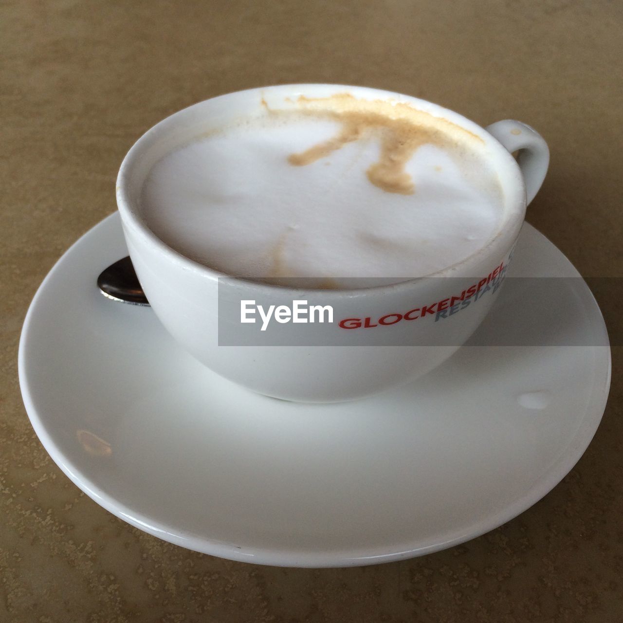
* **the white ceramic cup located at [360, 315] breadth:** 8.7 cm
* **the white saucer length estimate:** 13.9 cm
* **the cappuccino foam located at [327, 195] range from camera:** 25.8 cm
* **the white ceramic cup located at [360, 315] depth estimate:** 21.8 cm
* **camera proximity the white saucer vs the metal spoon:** the white saucer
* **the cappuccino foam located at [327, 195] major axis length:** 9.6 cm
